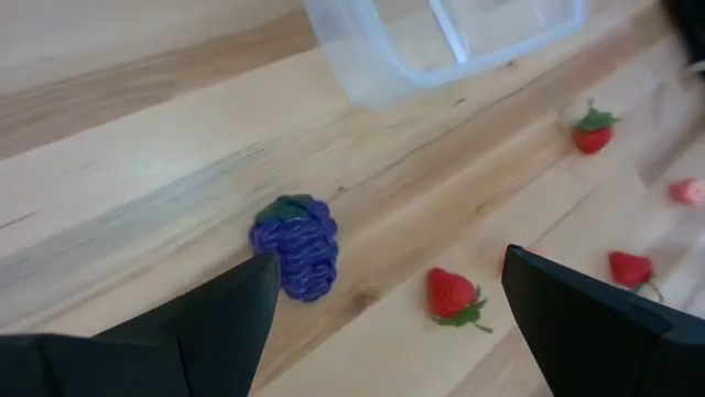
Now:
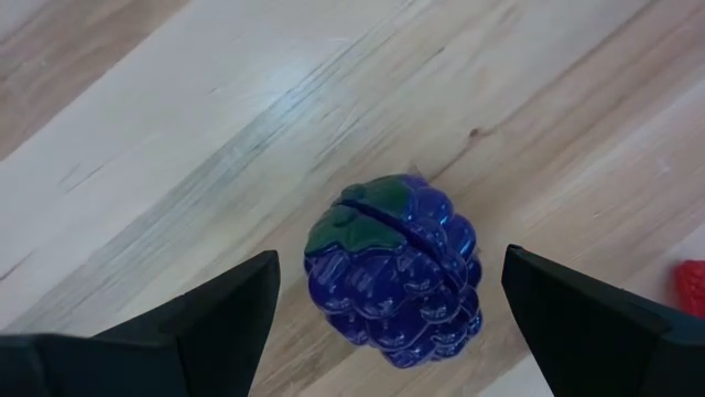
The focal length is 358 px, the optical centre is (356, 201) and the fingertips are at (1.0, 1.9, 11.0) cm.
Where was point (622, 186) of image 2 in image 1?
[410, 226]
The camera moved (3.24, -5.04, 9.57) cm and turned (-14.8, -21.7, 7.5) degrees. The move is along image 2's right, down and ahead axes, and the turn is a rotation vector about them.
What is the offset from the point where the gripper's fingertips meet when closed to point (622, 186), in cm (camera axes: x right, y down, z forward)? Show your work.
Match in image 1: (410, 226)
Lens distortion: small
Without the rotation = (410, 226) rotated by (14.8, 21.7, -7.5) degrees = (565, 110)
Shift in y = 110 - 186 = -76 px
Pixels from centre = 110 - 201 = -91 px
Depth = (focal length · move down - pixels from centre · move ahead) / shift = (358 · (-5.04) - (-91) · 9.57) / (-76) = (-1804.32 - (-870.87)) / (-76) = -933.45 / (-76) = 12.3 cm
Right of the camera = (x - centre x) · depth / focal length = (622 - 356) · 12.3 / 358 = 9.1 cm
Down from the camera = (y - centre y) · depth / focal length = (186 - 201) · 12.3 / 358 = -0.5 cm
Offset = (right, down, depth) - fingertips = (9.1, -0.5, 12.3) - (1.0, 1.9, 11.0) = (8.1, -2.4, 1.3) cm
Between the fingers? no
